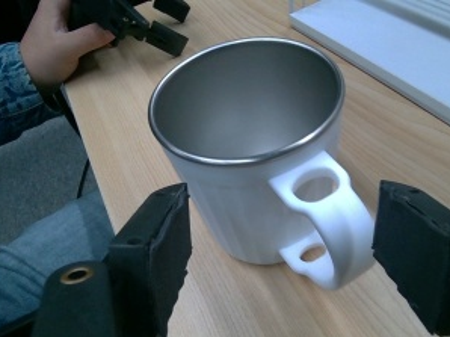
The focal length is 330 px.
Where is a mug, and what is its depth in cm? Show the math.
Pixel: (245, 105)
Endpoints: (233, 41), (280, 261)
Size in the image = √((280 - 233)² + (261 - 41)²) = 225 px
Physical size ≈ 12.4 cm
Depth = focal length × physical size / size in the image = 330 × 12.4 / 225 = 18.2 cm
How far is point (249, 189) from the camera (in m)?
0.137
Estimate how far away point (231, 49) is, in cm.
17.3
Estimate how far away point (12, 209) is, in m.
1.148
